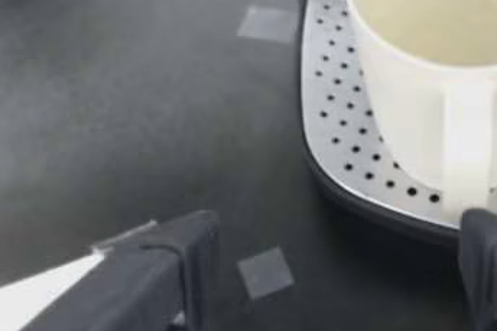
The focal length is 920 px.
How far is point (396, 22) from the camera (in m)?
0.338
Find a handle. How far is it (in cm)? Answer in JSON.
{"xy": [470, 99], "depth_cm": 28.1}
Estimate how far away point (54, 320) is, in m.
0.079
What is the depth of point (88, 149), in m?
0.417
